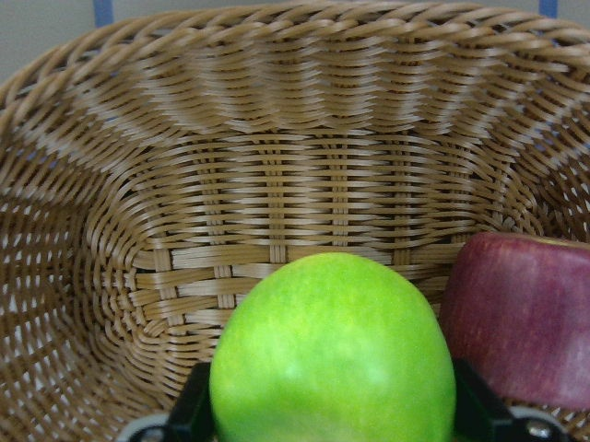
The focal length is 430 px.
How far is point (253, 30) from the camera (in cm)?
16.7
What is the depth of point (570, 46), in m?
0.169
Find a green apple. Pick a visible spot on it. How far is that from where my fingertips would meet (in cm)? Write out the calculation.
Where the fingertips would meet: at (328, 375), depth ≈ 16.0 cm
Green apple: at (333, 352), depth ≈ 13.2 cm
Ahead = object depth - fingertip depth = 13.2 - 16.0 = -2.8 cm
Right of the fingertips ≈ -0.1 cm
Down from the fingertips ≈ -1.7 cm
Straight-line distance = √(ahead² + right² + down²) = √((-2.8)² + (-0.1)² + (-1.7)²) = 3.3 cm
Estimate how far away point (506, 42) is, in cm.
16.9
